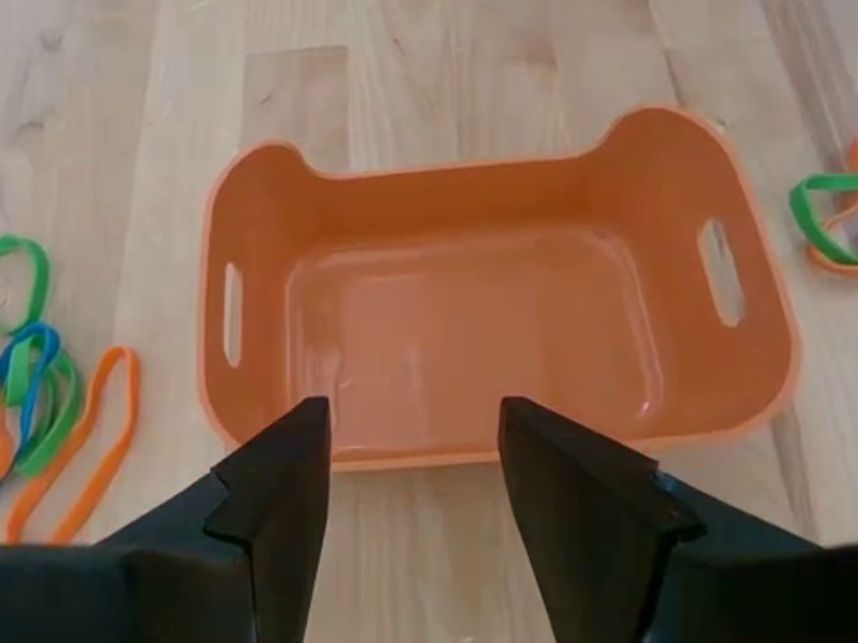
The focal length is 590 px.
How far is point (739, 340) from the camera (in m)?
0.164
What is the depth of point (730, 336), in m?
0.169
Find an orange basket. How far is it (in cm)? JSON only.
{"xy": [423, 291], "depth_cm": 21.9}
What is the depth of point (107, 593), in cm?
3.4
